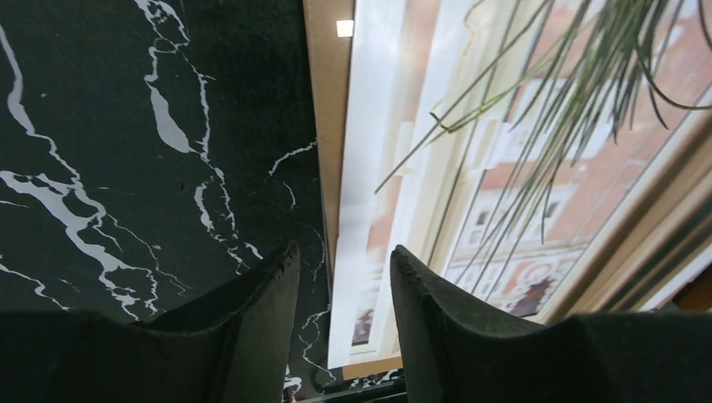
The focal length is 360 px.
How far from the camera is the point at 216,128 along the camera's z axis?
0.13m

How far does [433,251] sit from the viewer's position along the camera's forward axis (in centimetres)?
20.6

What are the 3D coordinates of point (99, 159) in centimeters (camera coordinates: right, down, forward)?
(-9.3, -1.7, 13.3)

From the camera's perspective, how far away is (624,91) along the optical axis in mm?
155

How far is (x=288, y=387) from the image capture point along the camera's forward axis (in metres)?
0.30

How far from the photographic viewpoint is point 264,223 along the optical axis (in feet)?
0.56

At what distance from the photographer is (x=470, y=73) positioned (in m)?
0.14

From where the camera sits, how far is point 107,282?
0.578 ft

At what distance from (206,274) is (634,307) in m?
0.36

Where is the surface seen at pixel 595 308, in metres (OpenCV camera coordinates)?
(0.208, 0.087, 0.304)

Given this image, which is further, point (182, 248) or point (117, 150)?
point (182, 248)

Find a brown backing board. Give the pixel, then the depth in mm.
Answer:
(329, 126), 139 mm

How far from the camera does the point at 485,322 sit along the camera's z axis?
0.07 metres

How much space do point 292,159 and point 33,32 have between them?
0.287 feet

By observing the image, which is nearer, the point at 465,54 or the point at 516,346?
the point at 516,346

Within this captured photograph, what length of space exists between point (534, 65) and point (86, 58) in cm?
15.5

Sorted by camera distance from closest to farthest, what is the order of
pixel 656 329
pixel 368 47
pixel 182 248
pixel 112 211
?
pixel 656 329 → pixel 368 47 → pixel 112 211 → pixel 182 248

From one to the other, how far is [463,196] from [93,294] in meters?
0.19
